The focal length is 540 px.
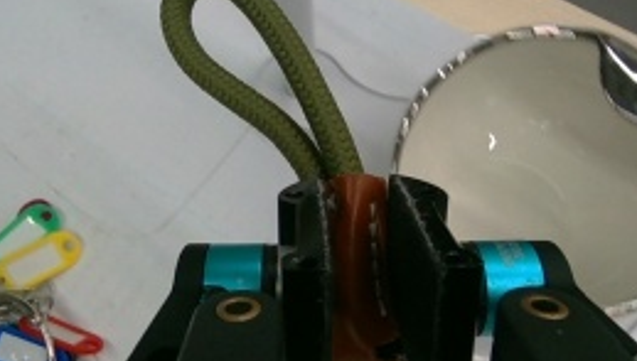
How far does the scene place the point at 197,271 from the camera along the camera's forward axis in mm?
86

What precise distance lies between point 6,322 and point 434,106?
0.810 feet

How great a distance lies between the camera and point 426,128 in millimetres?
256

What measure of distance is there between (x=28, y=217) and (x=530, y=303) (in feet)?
1.00

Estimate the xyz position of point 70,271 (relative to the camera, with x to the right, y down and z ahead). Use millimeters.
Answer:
(-144, 53, 304)

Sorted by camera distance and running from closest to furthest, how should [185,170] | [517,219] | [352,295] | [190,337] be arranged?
[190,337] < [352,295] < [517,219] < [185,170]

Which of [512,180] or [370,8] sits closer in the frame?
[512,180]

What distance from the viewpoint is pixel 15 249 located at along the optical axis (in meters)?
0.29

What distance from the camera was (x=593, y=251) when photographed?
0.884ft

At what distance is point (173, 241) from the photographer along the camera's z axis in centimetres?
30.9

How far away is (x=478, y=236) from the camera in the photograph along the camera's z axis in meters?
0.29

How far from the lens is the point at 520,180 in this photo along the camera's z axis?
0.29 meters

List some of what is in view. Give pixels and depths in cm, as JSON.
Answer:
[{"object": "bowl", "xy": [569, 192], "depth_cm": 28.7}]

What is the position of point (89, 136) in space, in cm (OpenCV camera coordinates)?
(-14.6, -2.8, 33.9)

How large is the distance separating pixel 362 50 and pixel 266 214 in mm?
129

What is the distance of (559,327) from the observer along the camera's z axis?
6.6cm

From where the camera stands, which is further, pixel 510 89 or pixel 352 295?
pixel 510 89

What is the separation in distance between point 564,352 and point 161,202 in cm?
28.6
